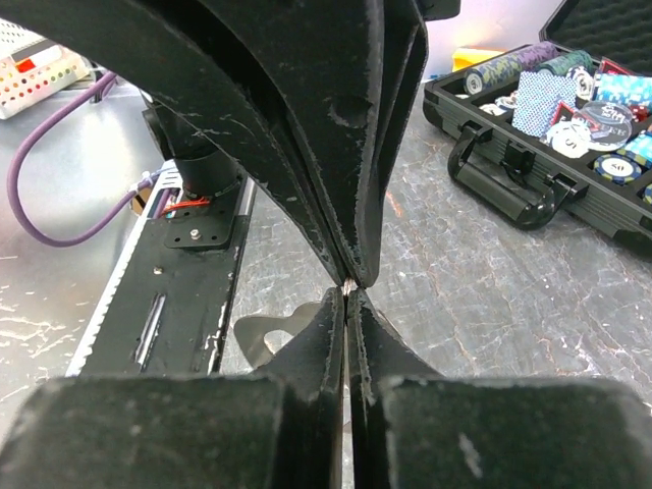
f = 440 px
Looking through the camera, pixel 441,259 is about 42.4 centimetres away.
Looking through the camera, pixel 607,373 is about 32.7 centimetres away.
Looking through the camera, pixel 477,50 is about 69.9 centimetres away.
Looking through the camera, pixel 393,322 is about 38.4 centimetres away.
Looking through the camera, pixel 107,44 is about 6.6 centimetres away.
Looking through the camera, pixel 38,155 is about 64.0 centimetres away.
